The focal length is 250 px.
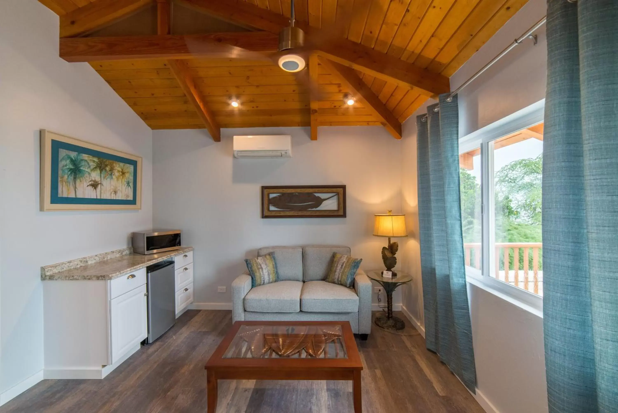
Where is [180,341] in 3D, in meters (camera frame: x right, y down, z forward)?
(-1.38, 1.45, 2.69)

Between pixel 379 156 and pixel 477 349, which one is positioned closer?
pixel 477 349

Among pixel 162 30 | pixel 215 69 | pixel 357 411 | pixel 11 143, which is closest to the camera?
pixel 357 411

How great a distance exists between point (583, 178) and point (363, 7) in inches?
53.0

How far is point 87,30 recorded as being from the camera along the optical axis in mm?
2398

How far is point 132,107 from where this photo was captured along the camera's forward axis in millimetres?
3221

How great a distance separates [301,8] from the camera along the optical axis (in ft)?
6.86

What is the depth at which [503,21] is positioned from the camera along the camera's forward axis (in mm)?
1618

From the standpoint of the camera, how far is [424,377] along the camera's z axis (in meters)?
2.11

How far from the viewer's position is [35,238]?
2.08 meters

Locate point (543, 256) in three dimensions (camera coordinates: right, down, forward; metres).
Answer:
(1.13, 0.24, 1.21)

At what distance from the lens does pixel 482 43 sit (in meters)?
1.82

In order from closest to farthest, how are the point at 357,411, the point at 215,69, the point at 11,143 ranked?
1. the point at 357,411
2. the point at 11,143
3. the point at 215,69

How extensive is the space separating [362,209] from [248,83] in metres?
2.17

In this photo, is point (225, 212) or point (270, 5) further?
point (225, 212)

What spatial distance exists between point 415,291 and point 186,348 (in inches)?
103

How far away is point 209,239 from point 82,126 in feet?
6.15

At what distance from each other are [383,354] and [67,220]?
3275 mm

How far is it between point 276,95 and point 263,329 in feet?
8.51

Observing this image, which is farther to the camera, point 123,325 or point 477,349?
point 123,325

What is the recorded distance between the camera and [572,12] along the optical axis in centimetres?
110

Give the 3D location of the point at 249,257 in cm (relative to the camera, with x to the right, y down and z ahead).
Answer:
(-85, 74, 360)

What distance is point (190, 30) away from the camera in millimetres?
2434
